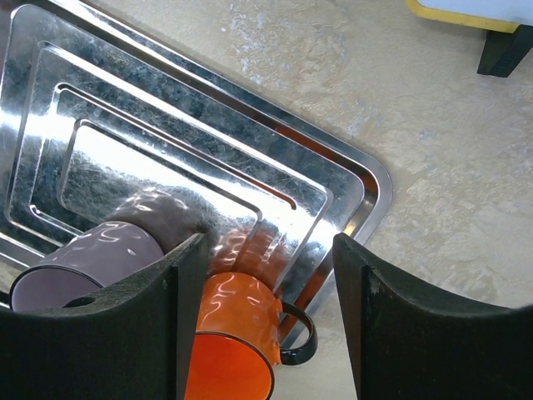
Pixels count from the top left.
If a robot wrongly reported which side of the greyish-purple cup at (x=115, y=249) the orange-red cup at (x=237, y=352) is on, what did it report, right or left? left
Suppose an object were set at the exact midpoint of the greyish-purple cup at (x=115, y=249) and the orange-red cup at (x=237, y=352). Would it show up right of the greyish-purple cup at (x=115, y=249) in the image? yes
